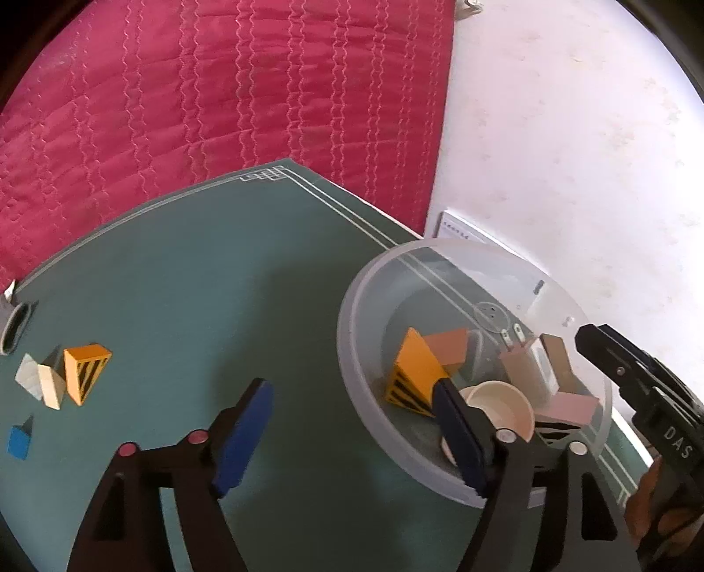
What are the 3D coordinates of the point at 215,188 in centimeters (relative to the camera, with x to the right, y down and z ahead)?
(-22.8, -20.0, 37.4)

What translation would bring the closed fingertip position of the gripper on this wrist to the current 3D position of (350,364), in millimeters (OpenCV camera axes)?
(-1, -5, 14)

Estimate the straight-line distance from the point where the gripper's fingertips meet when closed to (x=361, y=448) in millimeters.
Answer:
49

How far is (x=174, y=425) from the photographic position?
0.451ft

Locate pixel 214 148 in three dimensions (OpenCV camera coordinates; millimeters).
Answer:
(-252, -292, 382)

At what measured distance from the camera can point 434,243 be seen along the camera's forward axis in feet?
0.778

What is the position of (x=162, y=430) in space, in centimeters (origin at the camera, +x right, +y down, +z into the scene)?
(-12.6, 8.0, 13.3)

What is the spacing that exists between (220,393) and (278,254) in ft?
0.496

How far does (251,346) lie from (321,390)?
61 millimetres

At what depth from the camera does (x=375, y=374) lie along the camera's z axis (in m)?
0.168

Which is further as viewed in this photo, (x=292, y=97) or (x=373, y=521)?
(x=292, y=97)

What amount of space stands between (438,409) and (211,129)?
1.725 feet

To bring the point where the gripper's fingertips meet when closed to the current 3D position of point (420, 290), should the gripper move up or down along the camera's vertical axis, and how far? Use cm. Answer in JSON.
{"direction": "up", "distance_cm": 5.2}

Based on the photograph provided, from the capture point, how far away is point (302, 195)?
35.5cm

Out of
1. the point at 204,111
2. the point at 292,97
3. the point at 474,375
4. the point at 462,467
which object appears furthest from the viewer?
the point at 292,97

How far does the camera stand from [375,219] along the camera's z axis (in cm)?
32.1

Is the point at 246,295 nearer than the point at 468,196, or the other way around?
the point at 246,295

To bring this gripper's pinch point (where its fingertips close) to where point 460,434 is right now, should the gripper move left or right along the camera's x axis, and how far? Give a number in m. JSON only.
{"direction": "right", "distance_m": 0.037}

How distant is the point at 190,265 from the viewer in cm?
24.3

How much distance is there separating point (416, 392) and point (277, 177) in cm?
40.1

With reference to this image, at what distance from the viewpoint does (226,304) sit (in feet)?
0.693

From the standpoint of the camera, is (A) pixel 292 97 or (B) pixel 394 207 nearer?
(A) pixel 292 97

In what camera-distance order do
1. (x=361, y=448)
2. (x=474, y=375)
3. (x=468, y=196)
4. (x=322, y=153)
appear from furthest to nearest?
(x=468, y=196) > (x=322, y=153) > (x=474, y=375) > (x=361, y=448)

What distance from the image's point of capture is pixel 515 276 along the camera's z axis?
0.777 ft

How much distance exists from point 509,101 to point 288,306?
2.508 feet

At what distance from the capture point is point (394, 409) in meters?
0.161

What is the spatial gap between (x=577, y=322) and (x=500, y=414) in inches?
5.53
